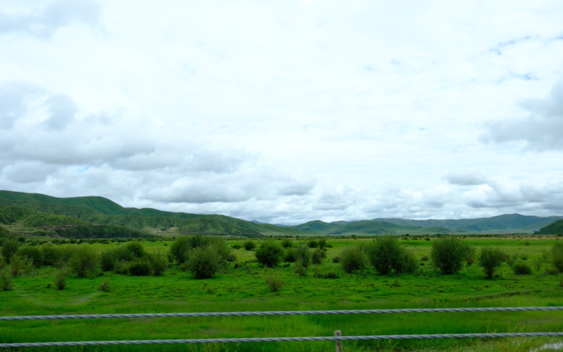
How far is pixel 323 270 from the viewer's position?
136 feet

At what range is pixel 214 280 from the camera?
3447 centimetres

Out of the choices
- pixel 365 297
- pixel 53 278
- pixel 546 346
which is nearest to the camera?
pixel 546 346

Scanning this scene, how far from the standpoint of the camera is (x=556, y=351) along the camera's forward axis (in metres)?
8.43

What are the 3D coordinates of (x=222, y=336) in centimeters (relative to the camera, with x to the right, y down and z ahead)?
(-196, 534, 1324)

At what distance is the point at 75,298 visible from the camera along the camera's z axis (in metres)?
25.0

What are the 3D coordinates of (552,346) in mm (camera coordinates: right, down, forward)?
(6319, 3963, 9258)

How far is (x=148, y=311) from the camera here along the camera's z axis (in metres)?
19.2

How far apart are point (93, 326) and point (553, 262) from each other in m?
40.2

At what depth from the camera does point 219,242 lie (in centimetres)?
4884

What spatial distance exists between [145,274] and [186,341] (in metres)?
36.4

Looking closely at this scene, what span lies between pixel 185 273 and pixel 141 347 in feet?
99.2

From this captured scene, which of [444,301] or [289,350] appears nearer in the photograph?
[289,350]

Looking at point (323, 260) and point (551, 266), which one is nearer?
point (551, 266)

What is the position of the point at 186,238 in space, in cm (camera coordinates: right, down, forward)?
(-1227, 810, 5119)

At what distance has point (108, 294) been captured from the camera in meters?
26.4

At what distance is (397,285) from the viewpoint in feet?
99.4

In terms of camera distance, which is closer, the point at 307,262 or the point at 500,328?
the point at 500,328

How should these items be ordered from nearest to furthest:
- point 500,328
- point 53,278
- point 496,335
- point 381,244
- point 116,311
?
point 496,335, point 500,328, point 116,311, point 53,278, point 381,244

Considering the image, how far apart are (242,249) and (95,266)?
129ft

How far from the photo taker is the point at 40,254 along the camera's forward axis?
47.6 meters

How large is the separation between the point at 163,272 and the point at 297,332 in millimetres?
29973

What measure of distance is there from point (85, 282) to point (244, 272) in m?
14.7
